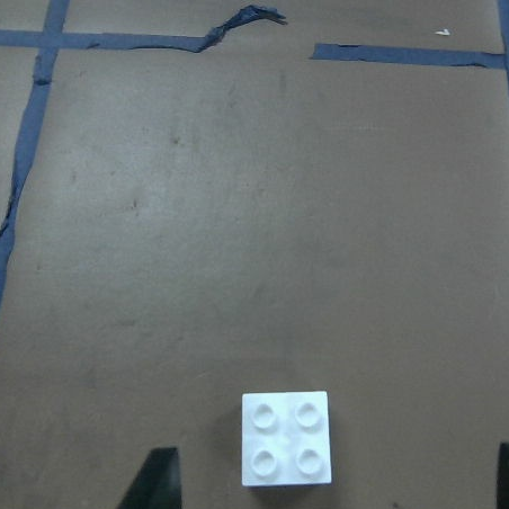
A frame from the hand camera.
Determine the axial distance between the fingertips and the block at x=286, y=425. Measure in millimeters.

Approx. 29 mm.

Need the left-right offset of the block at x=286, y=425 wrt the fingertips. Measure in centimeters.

1.6 cm to the left, roughly.

